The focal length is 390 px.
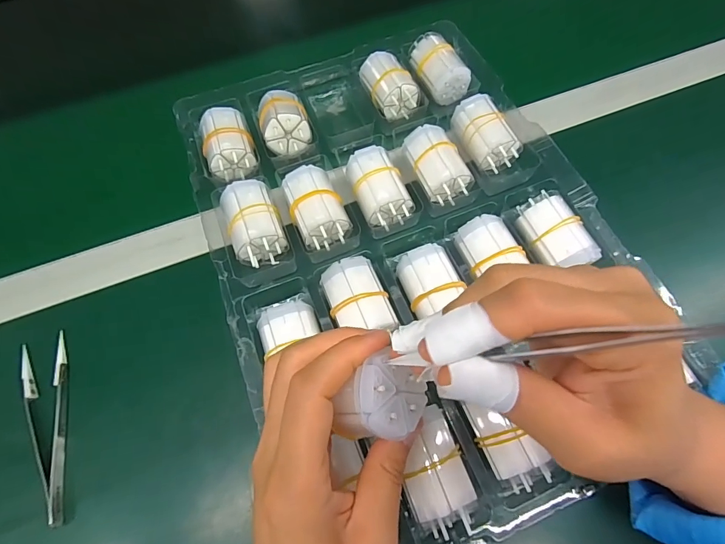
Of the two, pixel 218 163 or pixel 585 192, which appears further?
pixel 218 163

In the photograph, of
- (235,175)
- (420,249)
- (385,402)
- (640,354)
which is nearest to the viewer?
(640,354)

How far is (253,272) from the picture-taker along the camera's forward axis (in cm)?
30.1

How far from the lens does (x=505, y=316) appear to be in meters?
0.124

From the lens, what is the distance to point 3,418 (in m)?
0.310

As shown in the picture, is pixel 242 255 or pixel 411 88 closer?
pixel 242 255

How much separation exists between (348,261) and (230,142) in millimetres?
147

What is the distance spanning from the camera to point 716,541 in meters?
0.168

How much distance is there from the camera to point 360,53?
0.381 m

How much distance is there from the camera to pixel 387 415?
166 mm

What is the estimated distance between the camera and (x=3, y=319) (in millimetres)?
316

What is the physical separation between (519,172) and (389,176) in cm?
12.2

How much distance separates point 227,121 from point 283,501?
0.982ft

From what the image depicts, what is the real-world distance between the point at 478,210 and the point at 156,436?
38.5cm

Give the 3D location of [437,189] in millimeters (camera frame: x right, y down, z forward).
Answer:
(60, -66, 304)

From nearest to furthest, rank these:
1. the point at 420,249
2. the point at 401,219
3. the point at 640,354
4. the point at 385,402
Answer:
the point at 640,354 < the point at 385,402 < the point at 420,249 < the point at 401,219

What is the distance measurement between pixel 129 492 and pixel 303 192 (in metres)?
0.330

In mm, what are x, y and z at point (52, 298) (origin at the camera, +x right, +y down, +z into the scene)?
(-245, 20, 322)

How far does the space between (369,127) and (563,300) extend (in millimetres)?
280

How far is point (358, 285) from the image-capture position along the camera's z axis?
26.8 centimetres

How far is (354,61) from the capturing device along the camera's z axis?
15.05 inches

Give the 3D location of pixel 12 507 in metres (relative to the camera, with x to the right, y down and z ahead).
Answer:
(-0.258, 0.173, 0.307)

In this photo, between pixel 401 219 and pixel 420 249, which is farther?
pixel 401 219
